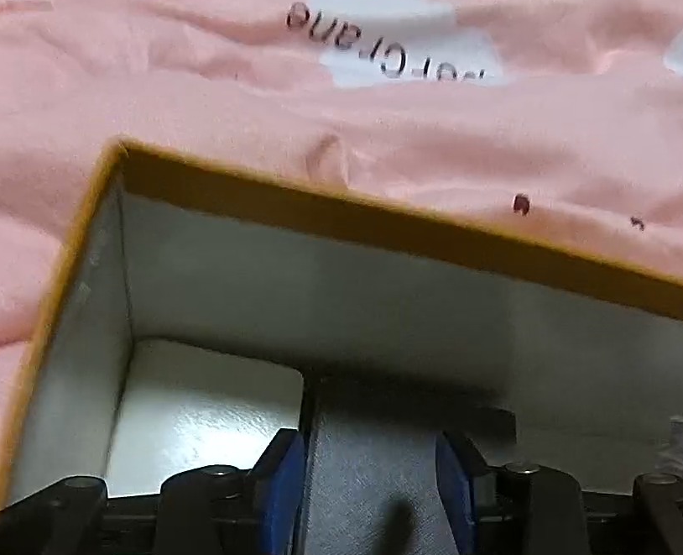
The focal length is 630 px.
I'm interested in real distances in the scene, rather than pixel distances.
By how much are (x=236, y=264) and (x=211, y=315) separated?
27mm

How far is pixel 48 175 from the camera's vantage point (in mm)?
186

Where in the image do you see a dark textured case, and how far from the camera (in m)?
[373, 489], 0.174 m

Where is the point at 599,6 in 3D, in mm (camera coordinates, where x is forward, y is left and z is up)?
(402, -191, 206)

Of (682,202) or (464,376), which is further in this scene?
(682,202)

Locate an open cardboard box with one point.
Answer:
(541, 257)

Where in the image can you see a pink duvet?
(289,68)

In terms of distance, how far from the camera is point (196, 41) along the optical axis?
0.26 m

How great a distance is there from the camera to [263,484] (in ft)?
0.33

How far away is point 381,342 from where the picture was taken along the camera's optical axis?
17.4 cm

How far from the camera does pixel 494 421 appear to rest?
190 millimetres

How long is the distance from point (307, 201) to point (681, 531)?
96 millimetres

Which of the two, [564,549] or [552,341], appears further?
[552,341]

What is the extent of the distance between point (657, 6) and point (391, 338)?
42.4cm

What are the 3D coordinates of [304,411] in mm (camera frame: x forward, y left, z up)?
(186, 12, -41)

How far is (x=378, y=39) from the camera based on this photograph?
340mm

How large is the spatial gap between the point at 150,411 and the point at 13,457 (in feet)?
0.25

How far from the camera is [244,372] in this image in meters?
0.19

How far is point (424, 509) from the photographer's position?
0.570 feet
